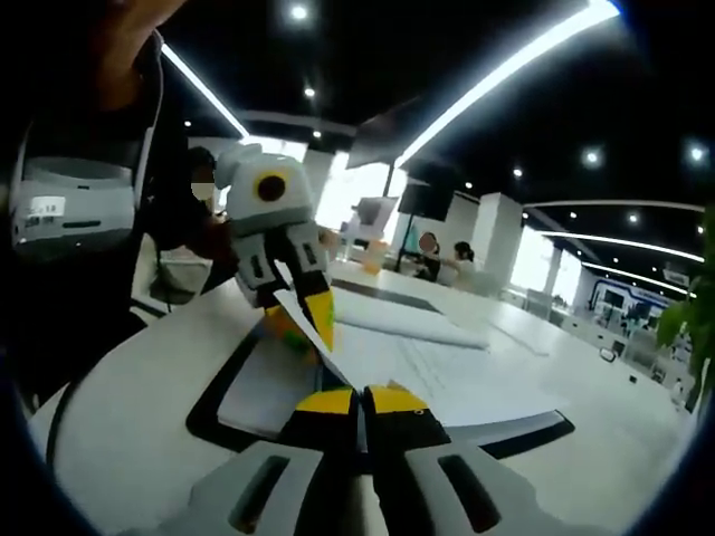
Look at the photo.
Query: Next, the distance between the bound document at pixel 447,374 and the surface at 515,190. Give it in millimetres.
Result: 5012 millimetres
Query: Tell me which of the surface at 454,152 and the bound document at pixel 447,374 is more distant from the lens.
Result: the surface at 454,152
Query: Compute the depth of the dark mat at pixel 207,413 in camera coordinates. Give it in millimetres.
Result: 93 millimetres
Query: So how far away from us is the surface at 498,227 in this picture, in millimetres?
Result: 4013 millimetres
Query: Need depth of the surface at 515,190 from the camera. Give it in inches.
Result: 148.6 inches
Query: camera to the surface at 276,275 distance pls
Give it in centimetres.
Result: 18.1 centimetres
